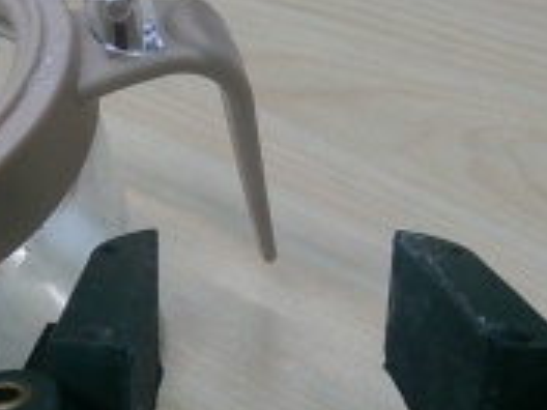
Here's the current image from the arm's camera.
<question>Give the depth of pixel (x=175, y=172) relative to the camera.</question>
<answer>Estimated at 213 millimetres.</answer>
<question>Roughly how far is pixel (x=76, y=337) from pixel (x=175, y=172) in the actual scene?</question>
<answer>About 146 millimetres, straight-line.</answer>
<question>Say the depth of pixel (x=433, y=361).</question>
<answer>Looks like 89 millimetres.</answer>
<question>Please tell me the depth of pixel (x=327, y=138) as seen from the camera.</question>
<answer>I'd estimate 220 millimetres.</answer>
<question>I want to know how far pixel (x=489, y=38) is from the camera.</question>
<answer>Depth: 250 millimetres.</answer>
